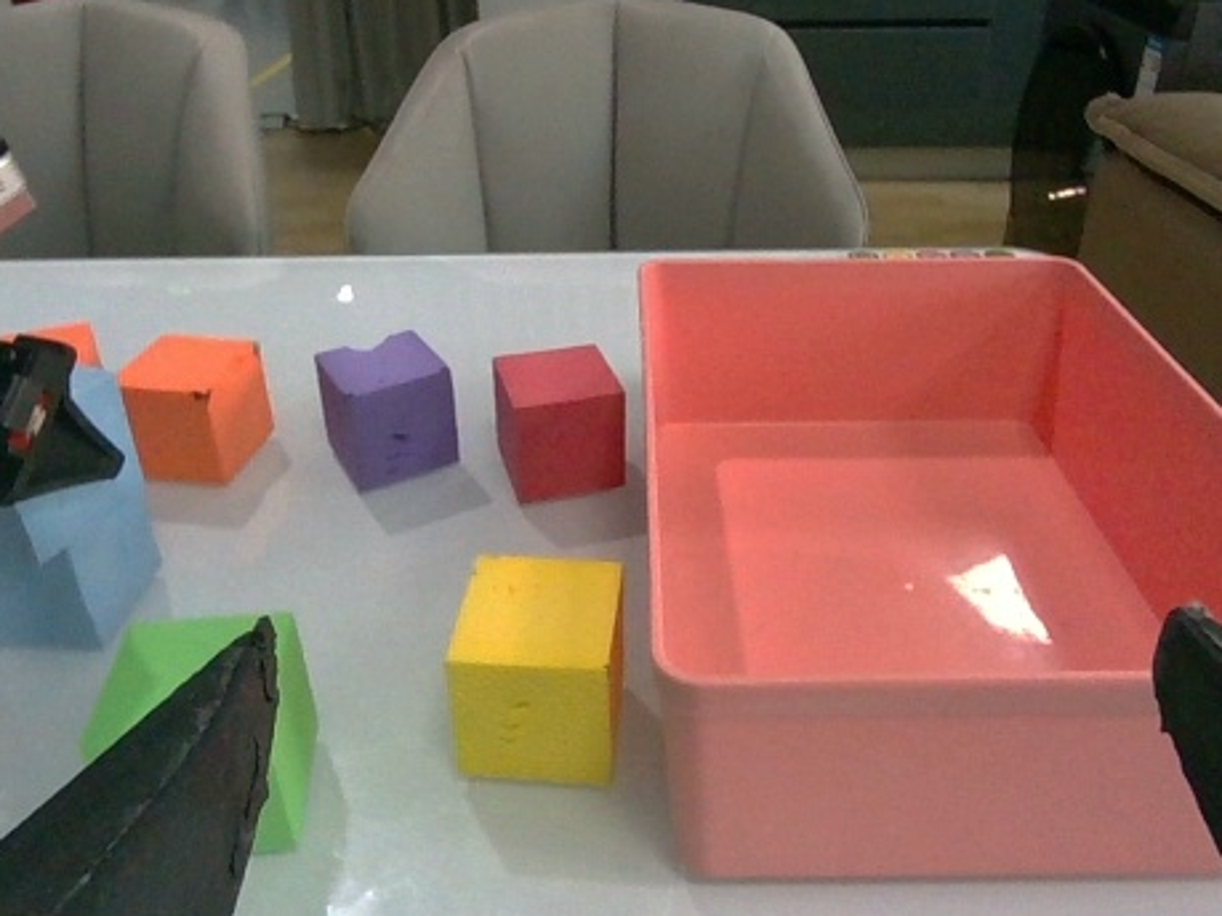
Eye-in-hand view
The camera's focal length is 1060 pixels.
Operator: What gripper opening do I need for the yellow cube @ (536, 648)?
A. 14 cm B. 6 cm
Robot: B.
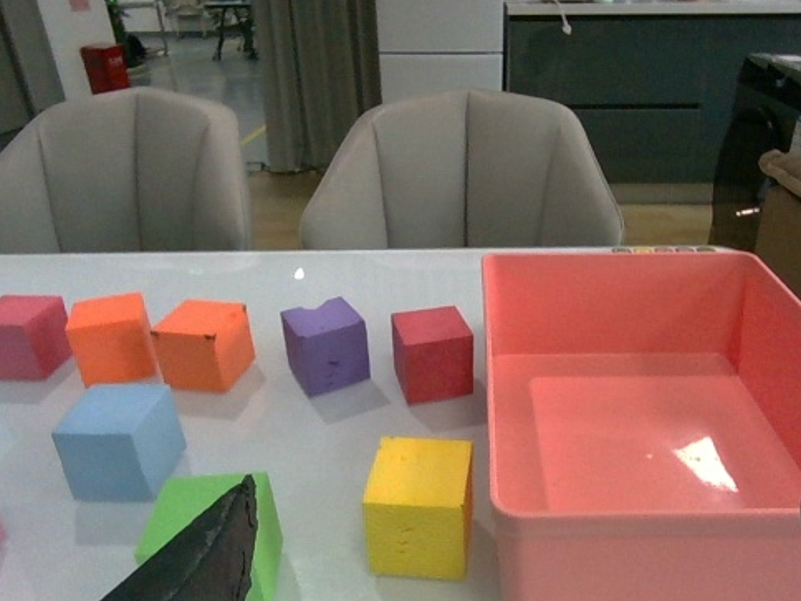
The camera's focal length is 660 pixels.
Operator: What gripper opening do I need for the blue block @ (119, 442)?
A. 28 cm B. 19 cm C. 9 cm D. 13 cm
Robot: C.
